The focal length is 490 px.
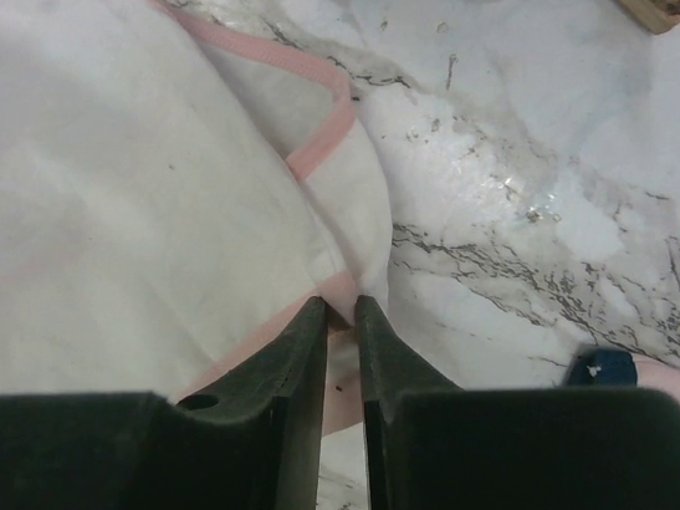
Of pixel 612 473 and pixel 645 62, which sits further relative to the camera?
pixel 645 62

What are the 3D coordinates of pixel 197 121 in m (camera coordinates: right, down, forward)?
(-0.044, -0.042, 0.153)

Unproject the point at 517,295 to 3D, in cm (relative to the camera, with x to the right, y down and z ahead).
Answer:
(6.3, 1.4, 17.0)

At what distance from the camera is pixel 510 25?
0.500ft

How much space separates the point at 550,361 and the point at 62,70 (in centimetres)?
18.9

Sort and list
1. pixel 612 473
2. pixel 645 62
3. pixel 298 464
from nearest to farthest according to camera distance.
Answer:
1. pixel 612 473
2. pixel 298 464
3. pixel 645 62

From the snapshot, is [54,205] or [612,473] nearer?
[612,473]

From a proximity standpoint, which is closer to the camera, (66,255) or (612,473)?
(612,473)

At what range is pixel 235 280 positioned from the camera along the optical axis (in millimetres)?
163

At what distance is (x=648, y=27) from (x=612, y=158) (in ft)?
0.14

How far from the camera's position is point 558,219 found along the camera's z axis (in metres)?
0.16

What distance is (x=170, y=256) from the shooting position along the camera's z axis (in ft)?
0.54

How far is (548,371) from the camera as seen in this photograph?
0.574 feet

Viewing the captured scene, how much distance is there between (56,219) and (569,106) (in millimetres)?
173

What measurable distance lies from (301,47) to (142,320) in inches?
4.16

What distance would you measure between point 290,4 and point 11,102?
9.2cm

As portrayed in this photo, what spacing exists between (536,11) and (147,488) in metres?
0.17

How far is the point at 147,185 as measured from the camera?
0.16 meters

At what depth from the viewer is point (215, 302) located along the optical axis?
16.6cm

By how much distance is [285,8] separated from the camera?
157 mm

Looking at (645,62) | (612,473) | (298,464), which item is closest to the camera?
(612,473)

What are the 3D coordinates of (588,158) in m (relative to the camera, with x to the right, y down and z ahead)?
(0.084, -0.032, 0.159)

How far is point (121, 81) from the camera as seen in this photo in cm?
15.1
